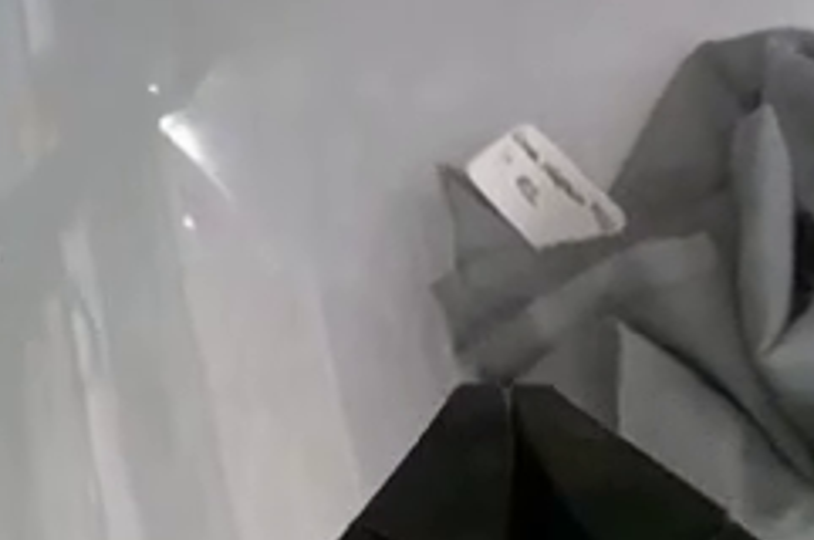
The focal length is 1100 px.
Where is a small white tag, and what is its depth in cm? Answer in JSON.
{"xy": [545, 194], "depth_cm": 36.9}
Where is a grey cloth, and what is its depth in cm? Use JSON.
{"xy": [778, 329], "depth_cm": 29.2}
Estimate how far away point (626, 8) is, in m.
0.412
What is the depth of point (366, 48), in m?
0.407
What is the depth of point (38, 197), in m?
0.386
